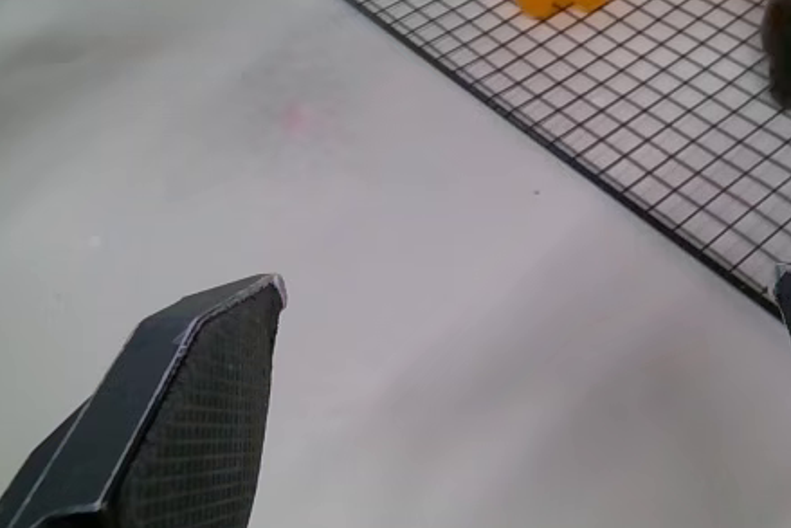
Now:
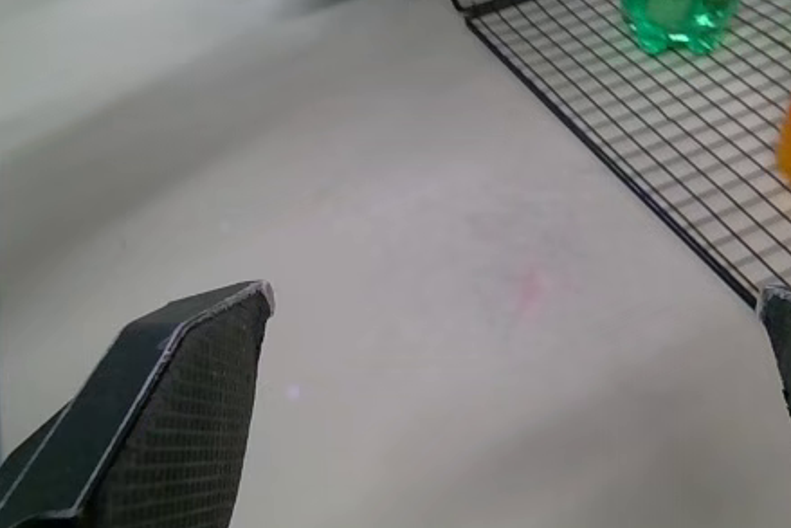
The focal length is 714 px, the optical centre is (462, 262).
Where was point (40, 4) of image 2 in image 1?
out of view
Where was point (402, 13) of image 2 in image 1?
out of view
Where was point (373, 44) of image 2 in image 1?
out of view
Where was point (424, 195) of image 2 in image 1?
[196, 62]
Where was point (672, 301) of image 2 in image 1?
[411, 105]
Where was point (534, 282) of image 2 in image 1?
[294, 112]
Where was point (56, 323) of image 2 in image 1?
out of view
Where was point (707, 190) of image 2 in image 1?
[443, 13]
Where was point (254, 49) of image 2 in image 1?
out of view
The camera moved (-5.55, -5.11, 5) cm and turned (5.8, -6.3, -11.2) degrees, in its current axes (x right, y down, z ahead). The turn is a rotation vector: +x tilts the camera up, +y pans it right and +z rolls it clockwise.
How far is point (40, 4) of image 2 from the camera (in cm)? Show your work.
Same point in image 1: out of view, so can't triangulate
Depth ~ 46.1 cm
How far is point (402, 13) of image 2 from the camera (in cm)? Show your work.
Same point in image 1: out of view, so can't triangulate
Depth ~ 41.7 cm
